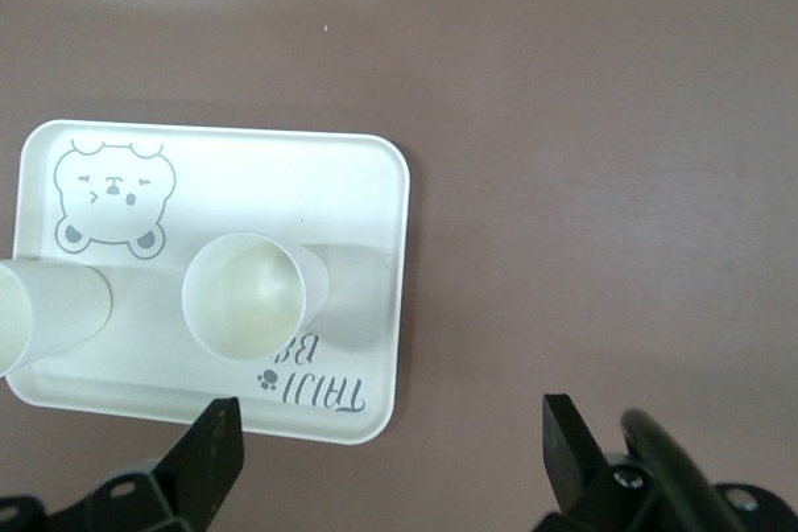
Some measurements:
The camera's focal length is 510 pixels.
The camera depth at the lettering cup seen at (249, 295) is 14.9 in.
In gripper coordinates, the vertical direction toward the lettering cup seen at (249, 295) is down.
